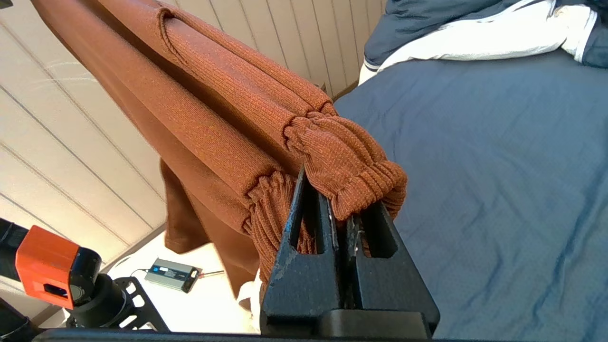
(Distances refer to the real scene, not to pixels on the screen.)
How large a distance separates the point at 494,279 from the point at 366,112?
49.1 centimetres

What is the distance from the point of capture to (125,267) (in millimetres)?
1421

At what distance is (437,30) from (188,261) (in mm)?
1320

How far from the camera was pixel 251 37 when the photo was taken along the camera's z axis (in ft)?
4.185

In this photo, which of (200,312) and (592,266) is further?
(200,312)

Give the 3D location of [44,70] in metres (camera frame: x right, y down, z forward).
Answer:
(-0.832, -0.322, 0.961)

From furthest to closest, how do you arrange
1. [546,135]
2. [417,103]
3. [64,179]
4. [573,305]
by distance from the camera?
1. [64,179]
2. [417,103]
3. [546,135]
4. [573,305]

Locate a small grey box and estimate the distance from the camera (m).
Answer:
(171,274), 1.315 m

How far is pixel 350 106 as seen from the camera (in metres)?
0.857

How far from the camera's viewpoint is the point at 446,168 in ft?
2.100

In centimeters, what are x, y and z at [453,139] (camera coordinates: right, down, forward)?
(33.0, -7.2, 67.8)

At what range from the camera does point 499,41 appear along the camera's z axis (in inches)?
29.62

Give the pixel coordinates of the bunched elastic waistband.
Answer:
[346, 161]

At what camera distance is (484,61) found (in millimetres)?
786

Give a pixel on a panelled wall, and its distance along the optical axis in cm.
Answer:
(71,141), 109.3 cm

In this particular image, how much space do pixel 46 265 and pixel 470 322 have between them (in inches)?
26.46

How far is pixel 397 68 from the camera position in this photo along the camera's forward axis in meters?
0.900

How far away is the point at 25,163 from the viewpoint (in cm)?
103.9

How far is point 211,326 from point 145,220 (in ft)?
1.957

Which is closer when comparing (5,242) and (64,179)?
(5,242)
